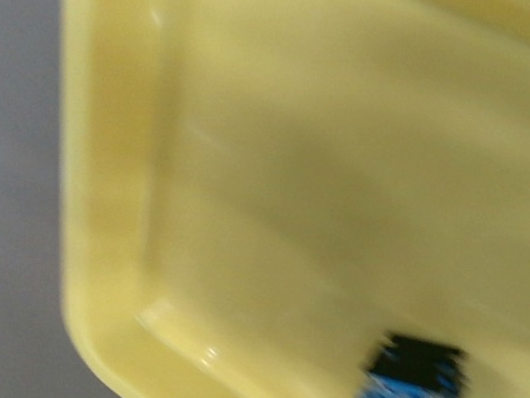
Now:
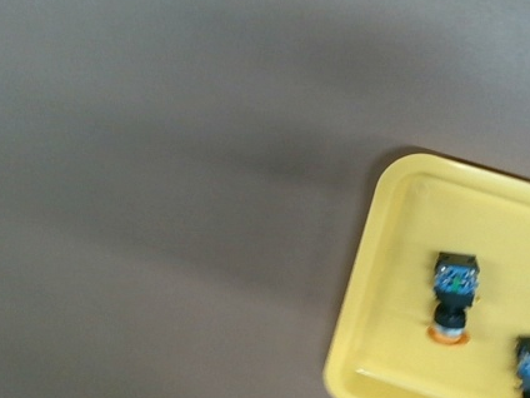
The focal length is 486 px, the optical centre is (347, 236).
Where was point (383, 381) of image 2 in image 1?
[176, 350]
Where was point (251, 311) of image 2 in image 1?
[4, 187]
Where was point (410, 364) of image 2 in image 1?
[214, 334]
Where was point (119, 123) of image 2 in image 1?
out of view
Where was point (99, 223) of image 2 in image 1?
out of view
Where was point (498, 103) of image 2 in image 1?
out of view
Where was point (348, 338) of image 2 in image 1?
[85, 256]
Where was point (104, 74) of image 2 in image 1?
out of view
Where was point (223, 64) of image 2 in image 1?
out of view
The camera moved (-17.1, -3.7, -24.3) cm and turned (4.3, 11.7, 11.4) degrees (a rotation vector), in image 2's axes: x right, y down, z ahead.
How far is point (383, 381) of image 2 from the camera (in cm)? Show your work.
Match in image 1: (176, 350)
Lens distortion: small
With the camera's turn undone = (176, 350) rotated by (-4.3, -11.7, -11.4) degrees = (83, 449)
Parallax in x = 83 - 383 = -300 px
Pixels from centre = 83 - 347 = -264 px
Depth = (focal length × move right - pixels from centre × move ahead) / parallax = (486 × (-17.1) - (-264) × (-24.3)) / (-300) = (-8310.6 - 6415.2) / (-300) = -14725.8 / (-300) = 49.1 cm
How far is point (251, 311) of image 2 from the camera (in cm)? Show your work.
Match in image 1: (4, 187)
Lens distortion: small
With the camera's turn undone = (4, 187) rotated by (-4.3, -11.7, -11.4) degrees = (-172, 311)
Parallax in x = -172 - 251 = -423 px
Pixels from centre = -172 - 347 = -519 px
Depth = (focal length × move right - pixels from centre × move ahead) / parallax = (486 × (-17.1) - (-519) × (-24.3)) / (-423) = (-8310.6 - 12611.7) / (-423) = -20922.3 / (-423) = 49.5 cm
